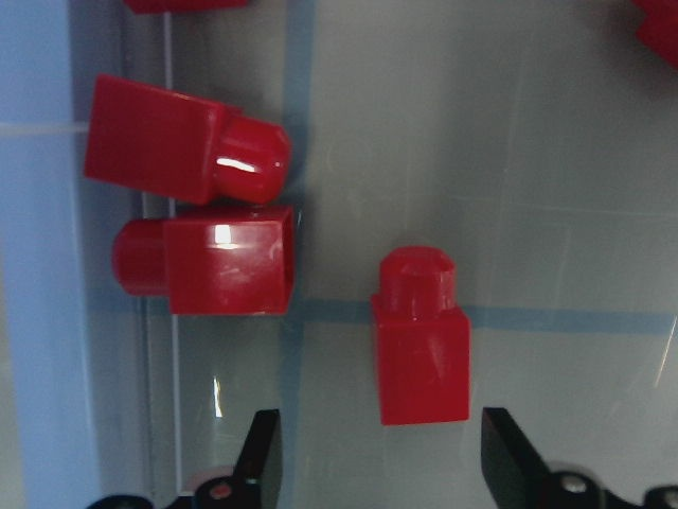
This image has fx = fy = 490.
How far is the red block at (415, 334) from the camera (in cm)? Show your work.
Actual size ≈ 3.1 cm
Edge pixels: (376, 337), (469, 331)
Size in pixels = √((469 − 376)² + (337 − 331)²) = 93 px
Depth = focal length × actual size / size in pixels = 490 × 3.1 / 93 = 16.3 cm
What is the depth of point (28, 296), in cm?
18.6
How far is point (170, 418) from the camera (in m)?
0.207
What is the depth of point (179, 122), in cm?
14.3
